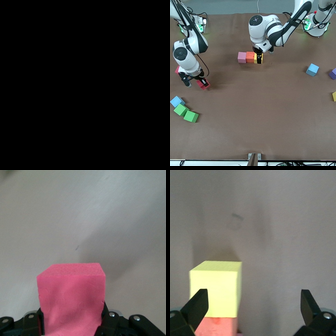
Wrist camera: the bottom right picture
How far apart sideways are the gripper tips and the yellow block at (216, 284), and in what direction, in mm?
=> Left by 48 mm
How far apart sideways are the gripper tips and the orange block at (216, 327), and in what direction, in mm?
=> Left by 50 mm
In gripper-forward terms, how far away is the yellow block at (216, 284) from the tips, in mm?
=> 29 mm
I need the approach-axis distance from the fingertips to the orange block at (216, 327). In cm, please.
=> 2.9 cm
